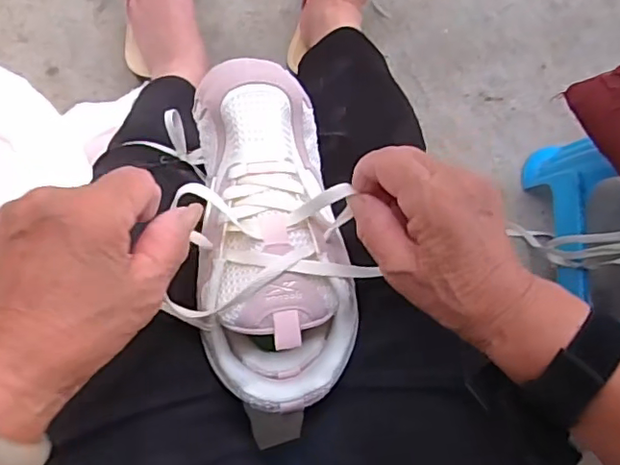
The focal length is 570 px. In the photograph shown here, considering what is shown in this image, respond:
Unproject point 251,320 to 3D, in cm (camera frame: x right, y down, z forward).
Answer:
(-3.5, 5.2, 33.8)

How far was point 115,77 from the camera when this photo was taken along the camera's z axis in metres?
0.730

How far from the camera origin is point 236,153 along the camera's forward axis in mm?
367

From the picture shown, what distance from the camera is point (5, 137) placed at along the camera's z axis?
518mm

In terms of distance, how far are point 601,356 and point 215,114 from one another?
271 mm

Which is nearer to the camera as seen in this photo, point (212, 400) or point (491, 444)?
point (491, 444)

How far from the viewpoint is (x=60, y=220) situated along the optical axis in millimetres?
223

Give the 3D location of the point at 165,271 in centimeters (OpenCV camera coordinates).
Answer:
(-6.6, 1.8, 25.9)

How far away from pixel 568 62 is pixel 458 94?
161 mm

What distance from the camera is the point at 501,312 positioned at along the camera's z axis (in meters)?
0.284

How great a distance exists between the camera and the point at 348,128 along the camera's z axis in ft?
1.598

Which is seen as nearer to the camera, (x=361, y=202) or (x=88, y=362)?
(x=88, y=362)

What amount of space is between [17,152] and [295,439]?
1.180 ft

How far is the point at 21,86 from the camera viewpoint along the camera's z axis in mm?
555

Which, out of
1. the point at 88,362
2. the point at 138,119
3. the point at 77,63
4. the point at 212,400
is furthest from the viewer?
the point at 77,63

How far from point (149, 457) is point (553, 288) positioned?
0.243 metres

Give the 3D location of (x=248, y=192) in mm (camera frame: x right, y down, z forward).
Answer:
(-38, -25, 353)

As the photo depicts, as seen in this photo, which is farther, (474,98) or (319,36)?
(474,98)

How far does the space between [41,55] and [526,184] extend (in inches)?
25.85

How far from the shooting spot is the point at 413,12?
0.805 metres

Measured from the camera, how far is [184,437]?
0.342 meters

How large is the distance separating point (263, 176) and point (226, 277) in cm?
6.7

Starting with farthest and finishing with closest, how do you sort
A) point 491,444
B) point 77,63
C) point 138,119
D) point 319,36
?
point 77,63 → point 319,36 → point 138,119 → point 491,444
